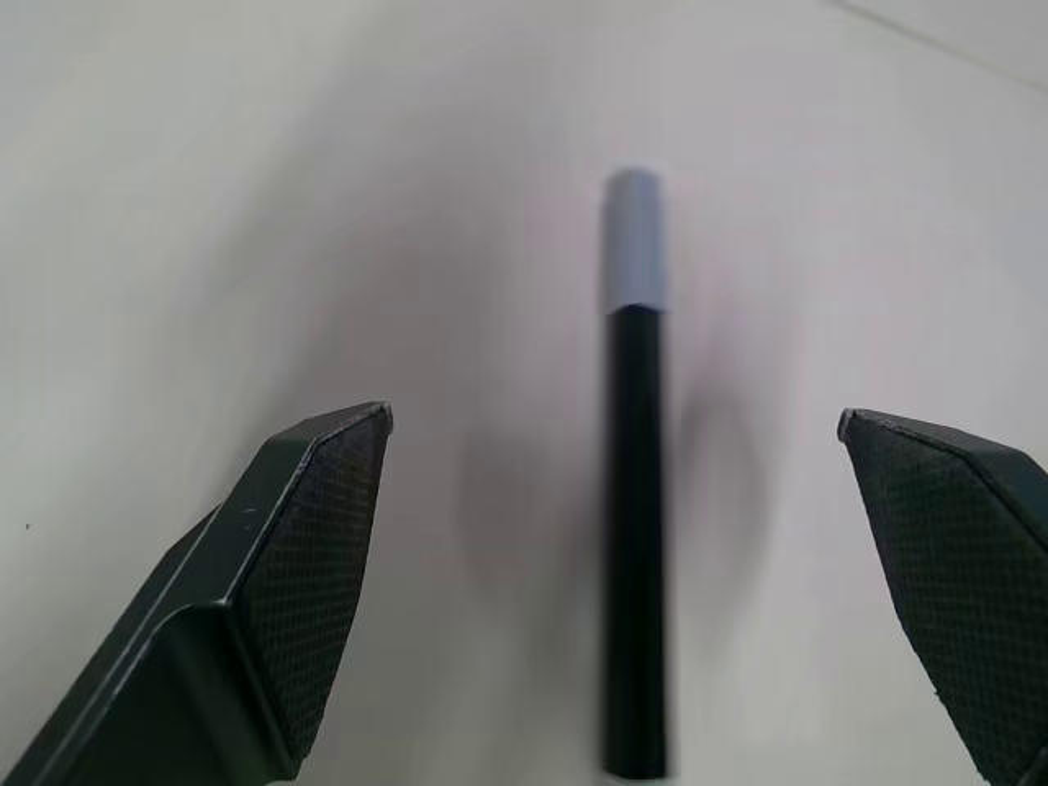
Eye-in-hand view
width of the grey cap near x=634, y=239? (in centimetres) The grey cap near x=634, y=239: about 1.5 cm.
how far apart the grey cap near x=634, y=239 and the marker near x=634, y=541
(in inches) They're about 2.8 in apart.
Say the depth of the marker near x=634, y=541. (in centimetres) Somewhere near 12.1 cm.
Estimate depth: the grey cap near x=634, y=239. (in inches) 5.9 in from the camera.
